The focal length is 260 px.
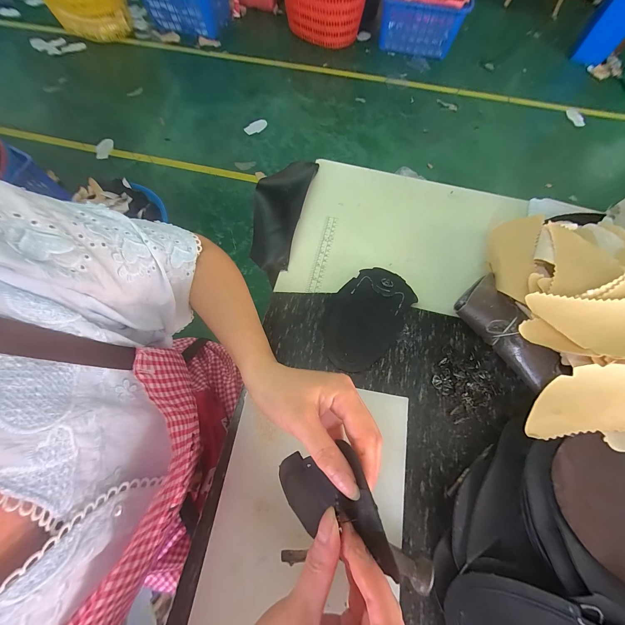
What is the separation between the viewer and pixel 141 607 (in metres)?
0.573

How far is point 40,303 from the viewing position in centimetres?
16.5

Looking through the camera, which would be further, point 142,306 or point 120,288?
point 142,306

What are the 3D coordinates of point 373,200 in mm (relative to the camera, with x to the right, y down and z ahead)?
(108, -198, 467)

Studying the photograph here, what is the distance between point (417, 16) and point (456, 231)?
7.189 ft

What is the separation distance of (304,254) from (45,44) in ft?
7.387

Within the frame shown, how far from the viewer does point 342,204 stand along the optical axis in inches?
18.64

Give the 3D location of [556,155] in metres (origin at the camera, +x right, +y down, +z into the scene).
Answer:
(1.526, -0.983, 1.649)

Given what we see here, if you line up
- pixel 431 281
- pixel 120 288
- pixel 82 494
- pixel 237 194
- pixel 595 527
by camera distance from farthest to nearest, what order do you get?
1. pixel 237 194
2. pixel 431 281
3. pixel 595 527
4. pixel 120 288
5. pixel 82 494

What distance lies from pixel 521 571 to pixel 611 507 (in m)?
0.111

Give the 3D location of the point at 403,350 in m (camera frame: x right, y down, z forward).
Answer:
(0.125, 0.053, 0.366)

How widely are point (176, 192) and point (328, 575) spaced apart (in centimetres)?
159.7

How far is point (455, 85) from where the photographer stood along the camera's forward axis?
6.000 ft

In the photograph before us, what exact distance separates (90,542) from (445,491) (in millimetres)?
336

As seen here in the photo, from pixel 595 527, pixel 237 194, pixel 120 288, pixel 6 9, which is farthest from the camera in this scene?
pixel 6 9

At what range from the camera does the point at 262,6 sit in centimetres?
177.4

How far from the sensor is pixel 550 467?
0.281m

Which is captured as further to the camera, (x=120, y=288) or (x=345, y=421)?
(x=120, y=288)

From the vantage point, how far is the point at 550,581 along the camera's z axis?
250 millimetres

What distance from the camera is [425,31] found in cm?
175.4

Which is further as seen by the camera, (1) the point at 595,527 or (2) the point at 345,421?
(1) the point at 595,527

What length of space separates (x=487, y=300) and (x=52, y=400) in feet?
1.430

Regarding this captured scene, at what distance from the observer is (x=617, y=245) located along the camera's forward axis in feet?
1.169
